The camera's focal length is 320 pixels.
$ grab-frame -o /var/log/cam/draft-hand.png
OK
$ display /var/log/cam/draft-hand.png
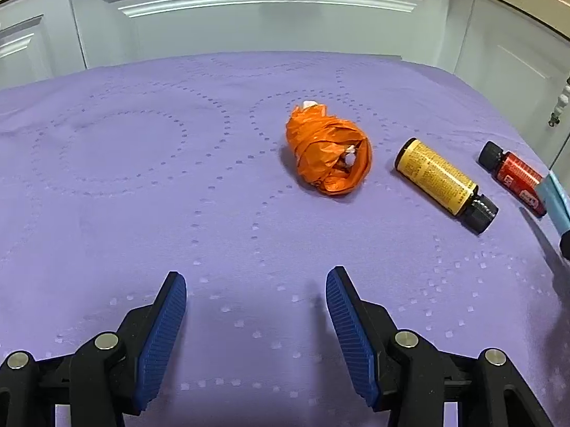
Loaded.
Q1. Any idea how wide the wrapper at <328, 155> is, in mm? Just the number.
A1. 54

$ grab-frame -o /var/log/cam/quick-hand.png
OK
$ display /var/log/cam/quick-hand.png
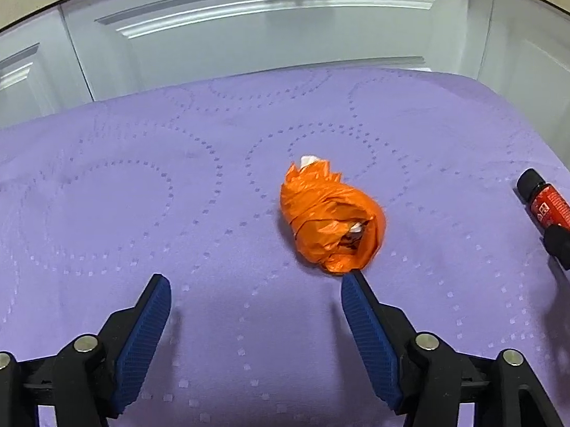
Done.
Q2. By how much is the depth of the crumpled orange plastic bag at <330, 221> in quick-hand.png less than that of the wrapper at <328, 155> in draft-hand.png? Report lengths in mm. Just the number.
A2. 32

